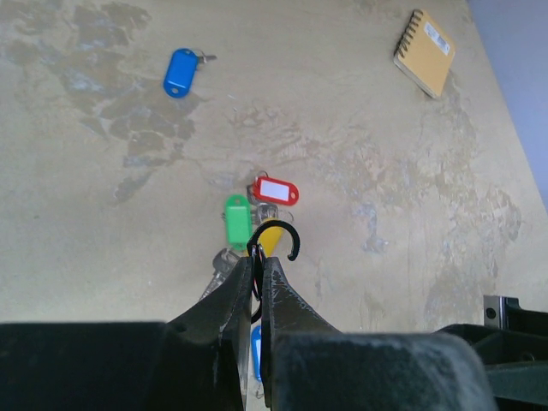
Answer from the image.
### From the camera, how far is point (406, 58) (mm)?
417 mm

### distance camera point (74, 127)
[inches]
9.9 in

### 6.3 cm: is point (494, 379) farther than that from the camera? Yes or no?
yes

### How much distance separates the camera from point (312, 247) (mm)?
323 mm

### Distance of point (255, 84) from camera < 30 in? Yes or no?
yes

